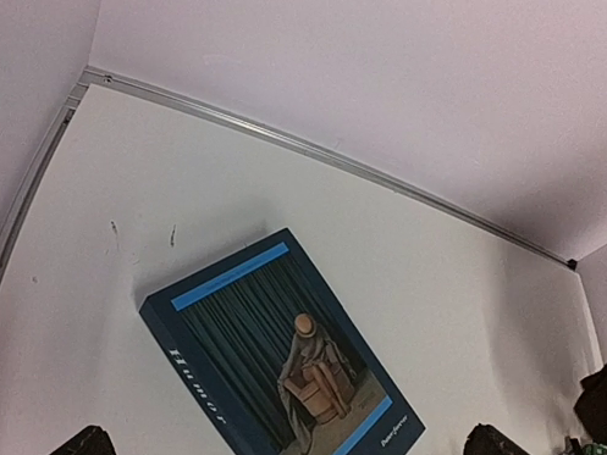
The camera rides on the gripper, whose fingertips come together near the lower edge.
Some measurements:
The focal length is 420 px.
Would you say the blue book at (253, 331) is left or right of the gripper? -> left
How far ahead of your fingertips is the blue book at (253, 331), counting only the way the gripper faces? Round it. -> around 23 centimeters
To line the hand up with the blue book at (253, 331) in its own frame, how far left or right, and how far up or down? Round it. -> left: 4 centimeters / down: 14 centimeters
